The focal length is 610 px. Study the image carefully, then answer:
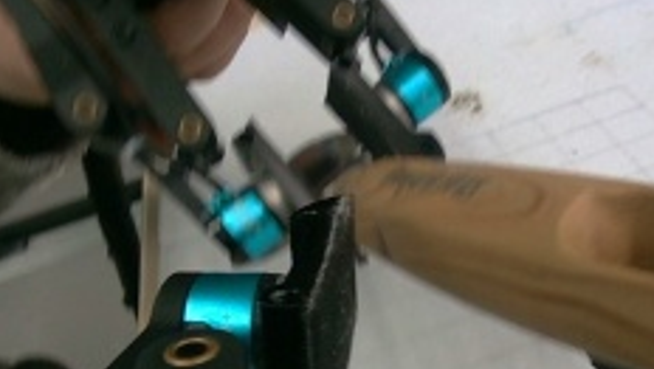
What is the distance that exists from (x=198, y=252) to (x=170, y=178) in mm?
155

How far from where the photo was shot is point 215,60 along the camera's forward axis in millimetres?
215

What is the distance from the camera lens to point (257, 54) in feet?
1.419

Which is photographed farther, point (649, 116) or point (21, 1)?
point (649, 116)

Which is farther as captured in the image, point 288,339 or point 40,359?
point 40,359

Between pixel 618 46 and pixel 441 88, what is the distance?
0.218 metres

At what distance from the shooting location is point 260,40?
1.473 ft

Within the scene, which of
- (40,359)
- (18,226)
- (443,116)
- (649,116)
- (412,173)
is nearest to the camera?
(412,173)

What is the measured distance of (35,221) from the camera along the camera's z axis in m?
1.539

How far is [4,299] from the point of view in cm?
140.1

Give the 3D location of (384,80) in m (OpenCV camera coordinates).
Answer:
(0.015, -0.025, 0.151)

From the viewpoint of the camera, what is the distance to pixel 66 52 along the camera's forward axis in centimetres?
14.8

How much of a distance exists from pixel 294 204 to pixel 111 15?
0.060 meters

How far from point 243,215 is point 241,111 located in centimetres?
24.9

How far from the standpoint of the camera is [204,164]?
14.7cm

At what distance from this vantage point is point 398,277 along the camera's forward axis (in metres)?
0.246

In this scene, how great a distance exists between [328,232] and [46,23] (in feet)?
0.326

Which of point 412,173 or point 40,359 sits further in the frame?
point 40,359

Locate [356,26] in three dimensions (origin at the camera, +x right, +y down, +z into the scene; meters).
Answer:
(0.008, -0.039, 0.153)

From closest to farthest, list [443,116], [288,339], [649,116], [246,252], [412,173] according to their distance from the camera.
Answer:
[288,339]
[412,173]
[246,252]
[649,116]
[443,116]

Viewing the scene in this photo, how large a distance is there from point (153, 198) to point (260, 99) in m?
0.090

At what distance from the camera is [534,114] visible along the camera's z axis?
0.298 m

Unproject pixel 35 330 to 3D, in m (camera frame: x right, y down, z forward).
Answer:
(-0.586, 0.300, 1.304)
